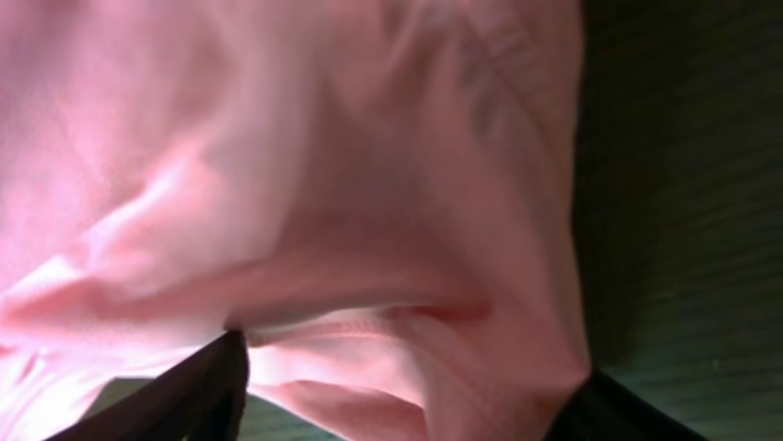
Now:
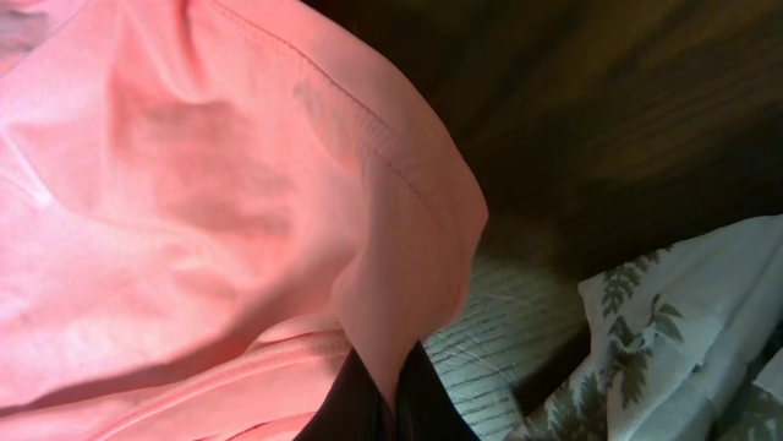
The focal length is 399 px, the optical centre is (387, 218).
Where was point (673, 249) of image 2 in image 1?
out of view
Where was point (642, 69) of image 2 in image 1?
out of view
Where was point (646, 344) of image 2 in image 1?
out of view
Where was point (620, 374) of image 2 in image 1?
out of view
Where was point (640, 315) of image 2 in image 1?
out of view
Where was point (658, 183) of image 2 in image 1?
out of view
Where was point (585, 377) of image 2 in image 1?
out of view
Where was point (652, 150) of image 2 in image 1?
out of view
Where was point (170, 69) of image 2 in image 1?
out of view
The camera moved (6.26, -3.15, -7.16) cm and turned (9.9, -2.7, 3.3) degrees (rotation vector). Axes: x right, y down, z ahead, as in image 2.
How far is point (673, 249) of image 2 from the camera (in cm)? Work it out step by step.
Match in image 1: out of view, so can't triangulate
Depth by eye ≈ 11.4 cm
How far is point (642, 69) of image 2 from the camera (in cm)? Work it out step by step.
Match in image 1: out of view, so can't triangulate
Depth by eye ≈ 12.3 cm
